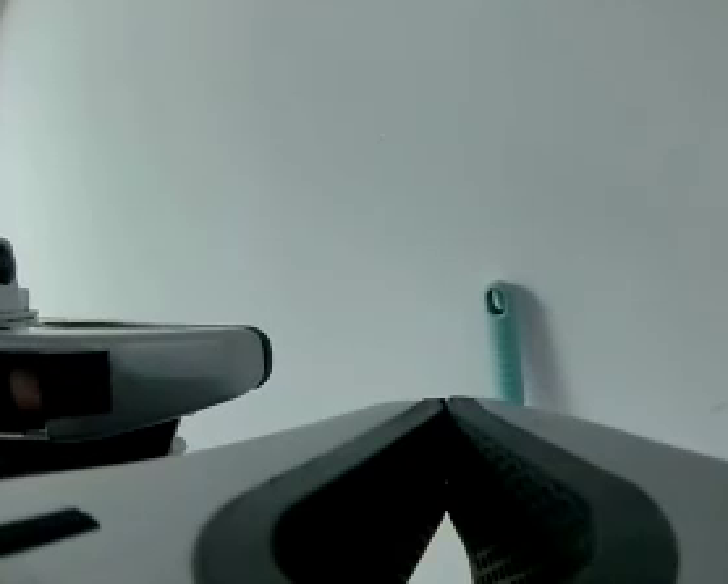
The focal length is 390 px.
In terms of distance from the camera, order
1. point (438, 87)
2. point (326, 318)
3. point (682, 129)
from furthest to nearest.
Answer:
point (326, 318)
point (438, 87)
point (682, 129)

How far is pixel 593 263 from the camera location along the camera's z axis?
0.832 feet

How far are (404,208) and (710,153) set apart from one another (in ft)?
0.764

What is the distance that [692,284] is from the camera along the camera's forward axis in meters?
0.216

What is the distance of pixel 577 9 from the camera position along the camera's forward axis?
7.83 inches

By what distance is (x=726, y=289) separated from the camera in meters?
0.203

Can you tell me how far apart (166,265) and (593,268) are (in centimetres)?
42.3

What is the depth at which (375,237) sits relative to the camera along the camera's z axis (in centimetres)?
33.6

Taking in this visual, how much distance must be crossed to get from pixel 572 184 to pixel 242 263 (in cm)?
32.9

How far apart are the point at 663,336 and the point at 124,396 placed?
12.05 inches

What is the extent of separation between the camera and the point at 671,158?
0.650 feet

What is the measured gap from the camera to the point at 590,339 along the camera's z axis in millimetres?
273

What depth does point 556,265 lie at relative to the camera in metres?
0.270

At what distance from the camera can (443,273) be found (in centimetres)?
31.5

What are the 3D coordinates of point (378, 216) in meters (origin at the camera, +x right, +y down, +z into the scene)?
(0.011, -0.063, 0.329)

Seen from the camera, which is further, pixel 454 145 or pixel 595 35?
pixel 454 145

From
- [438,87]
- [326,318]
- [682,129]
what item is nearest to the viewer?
[682,129]

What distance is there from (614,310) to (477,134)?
16.8 centimetres

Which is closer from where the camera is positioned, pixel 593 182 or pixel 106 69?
pixel 593 182

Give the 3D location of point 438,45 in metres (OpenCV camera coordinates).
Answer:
(0.052, -0.190, 0.264)

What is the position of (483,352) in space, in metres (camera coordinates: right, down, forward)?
(0.093, 0.051, 0.313)

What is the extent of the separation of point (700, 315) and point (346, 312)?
0.944 ft

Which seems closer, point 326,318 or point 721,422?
point 721,422
